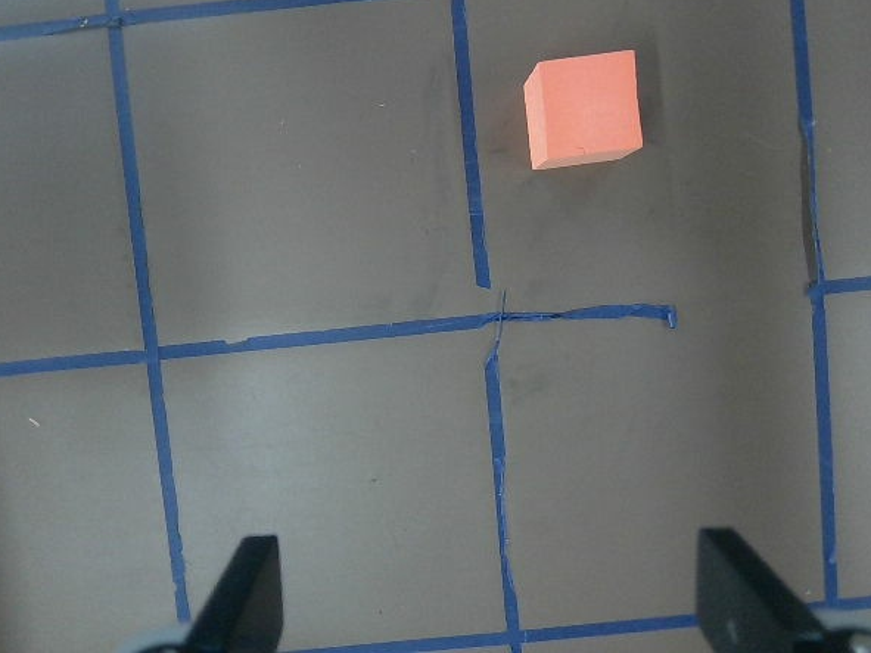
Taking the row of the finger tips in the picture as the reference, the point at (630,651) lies below it.
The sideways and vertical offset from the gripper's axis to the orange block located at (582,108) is 7.9 cm right and 15.0 cm up.
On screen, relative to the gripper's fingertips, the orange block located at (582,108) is higher.
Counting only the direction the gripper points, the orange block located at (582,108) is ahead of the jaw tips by 28.5 cm.
